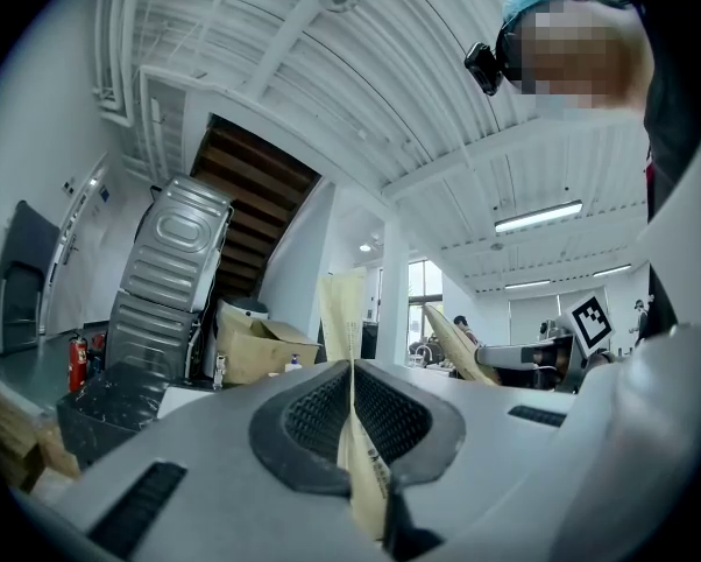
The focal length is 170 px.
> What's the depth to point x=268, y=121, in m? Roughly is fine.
about 1.02 metres
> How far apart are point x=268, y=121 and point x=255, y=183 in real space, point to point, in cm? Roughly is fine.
about 69 centimetres
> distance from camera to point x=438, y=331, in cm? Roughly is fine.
about 24 centimetres
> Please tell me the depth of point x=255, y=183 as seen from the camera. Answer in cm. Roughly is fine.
about 157 centimetres
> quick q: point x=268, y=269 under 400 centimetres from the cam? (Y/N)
Y
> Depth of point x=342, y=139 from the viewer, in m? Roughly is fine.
about 1.42 metres
